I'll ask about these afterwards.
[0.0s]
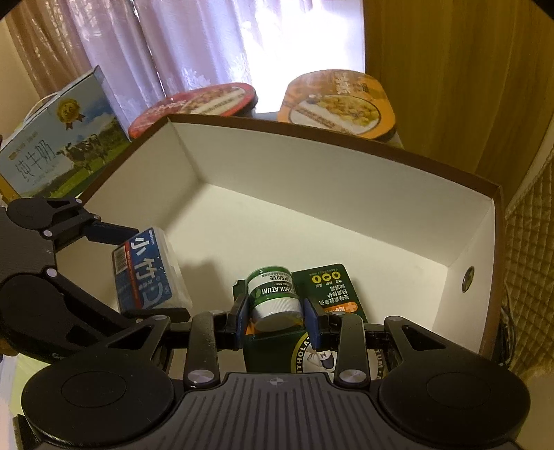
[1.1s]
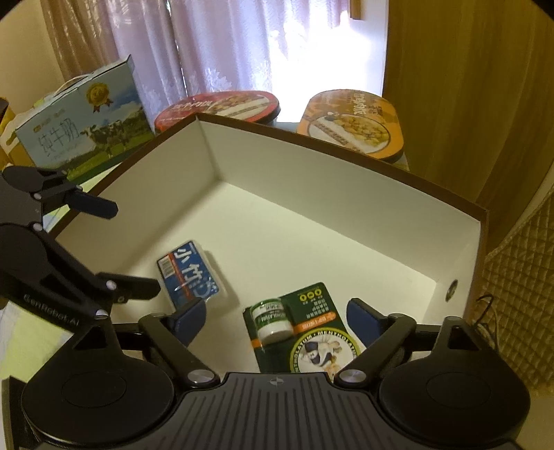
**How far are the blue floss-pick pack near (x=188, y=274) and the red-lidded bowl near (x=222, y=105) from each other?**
0.261 meters.

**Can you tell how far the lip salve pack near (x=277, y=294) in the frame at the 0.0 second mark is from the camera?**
0.137 meters.

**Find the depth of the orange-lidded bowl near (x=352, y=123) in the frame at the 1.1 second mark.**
0.291 meters.

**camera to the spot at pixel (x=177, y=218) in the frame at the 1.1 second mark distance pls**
0.344 meters.

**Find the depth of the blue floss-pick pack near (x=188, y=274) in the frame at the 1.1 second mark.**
0.253 meters.

